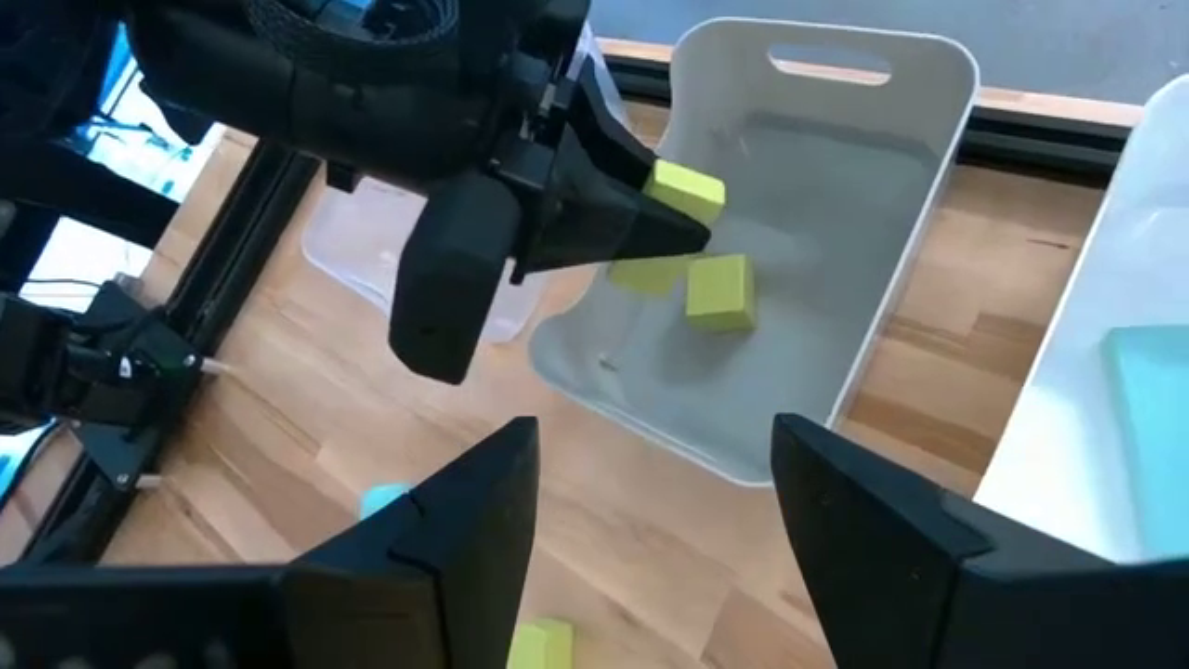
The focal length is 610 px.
[request] Suppose the yellow-green block seen at x=719, y=290 got nudged directly toward the small teal block seen at x=1145, y=352. Would it move to the right or left in the image?
[reply] Right
[request] Were this image turned on its side clockwise, would the small teal block seen at x=1145, y=352 be shown below or above the yellow-green block seen at x=719, y=290?
[reply] Below
